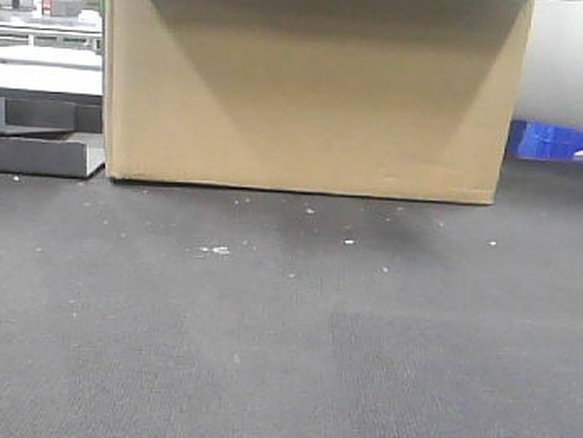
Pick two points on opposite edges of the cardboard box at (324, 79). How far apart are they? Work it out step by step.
True size ~ 43.6 cm
Edges: (107, 69), (516, 89)
Apparent size = sqrt((516 - 107)**2 + (89 - 69)**2) = 409 px
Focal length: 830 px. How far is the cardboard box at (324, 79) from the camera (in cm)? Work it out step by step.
Depth = focal length * true size / apparent size = 830 * 43.6 / 409 = 88.5 cm
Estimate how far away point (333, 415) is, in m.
0.447
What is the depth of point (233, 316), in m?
0.570
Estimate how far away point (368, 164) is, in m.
0.915
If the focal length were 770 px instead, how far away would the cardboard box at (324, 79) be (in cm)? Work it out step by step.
Depth = focal length * true size / apparent size = 770 * 43.6 / 409 = 82.1 cm
